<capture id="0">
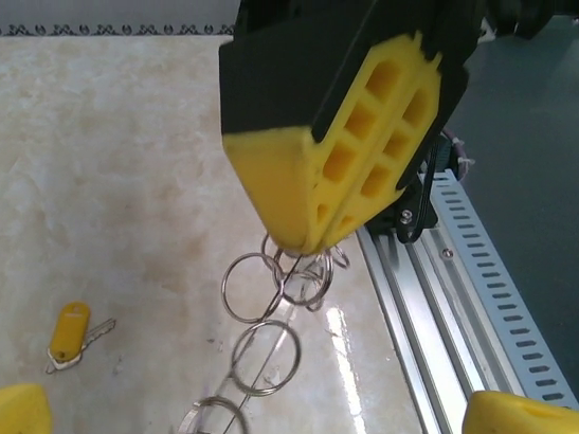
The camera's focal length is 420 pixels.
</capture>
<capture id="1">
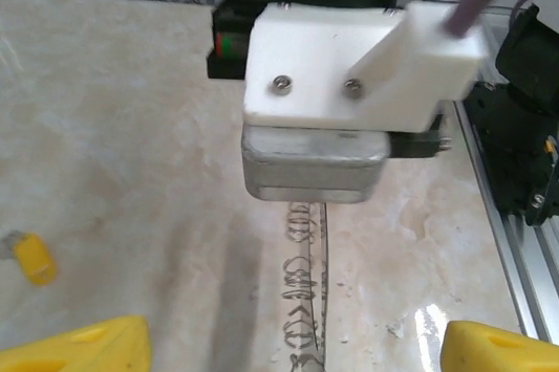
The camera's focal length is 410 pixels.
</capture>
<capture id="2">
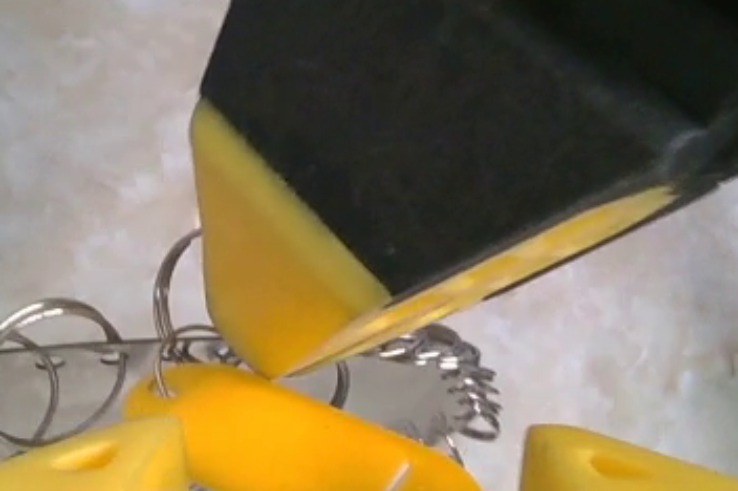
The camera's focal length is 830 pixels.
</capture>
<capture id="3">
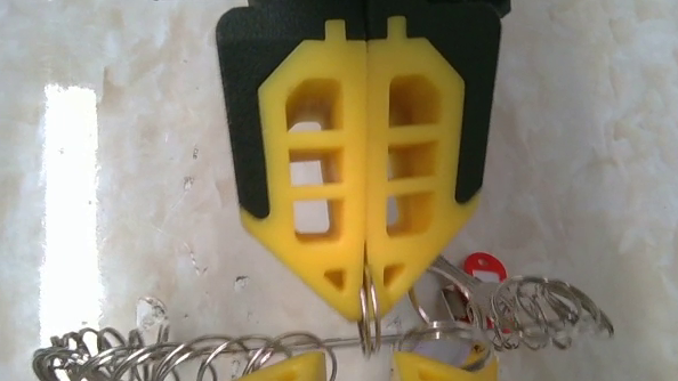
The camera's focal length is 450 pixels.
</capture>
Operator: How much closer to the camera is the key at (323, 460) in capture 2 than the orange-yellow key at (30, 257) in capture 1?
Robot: 22.4 cm
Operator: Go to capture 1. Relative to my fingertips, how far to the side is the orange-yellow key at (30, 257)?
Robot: Left 21.4 cm
